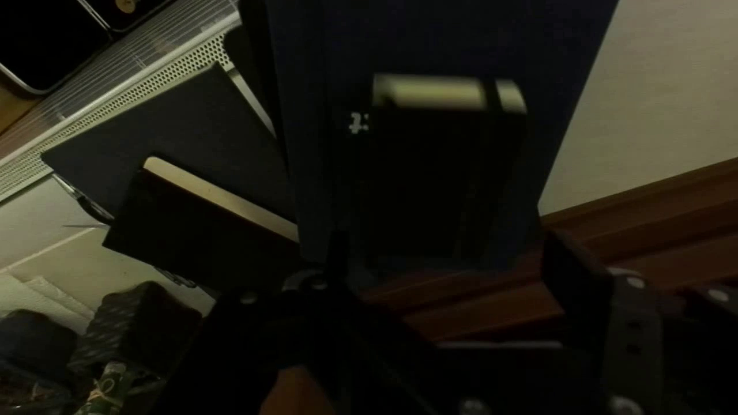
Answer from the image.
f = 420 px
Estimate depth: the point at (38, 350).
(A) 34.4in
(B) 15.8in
(B)
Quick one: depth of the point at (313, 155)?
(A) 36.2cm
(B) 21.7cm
(B)
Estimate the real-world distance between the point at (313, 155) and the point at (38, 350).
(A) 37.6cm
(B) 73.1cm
(A)
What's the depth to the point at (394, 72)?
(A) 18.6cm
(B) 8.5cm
(A)
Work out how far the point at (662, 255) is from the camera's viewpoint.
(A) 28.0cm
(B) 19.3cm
(A)
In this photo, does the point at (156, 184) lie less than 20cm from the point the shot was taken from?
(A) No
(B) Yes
(A)
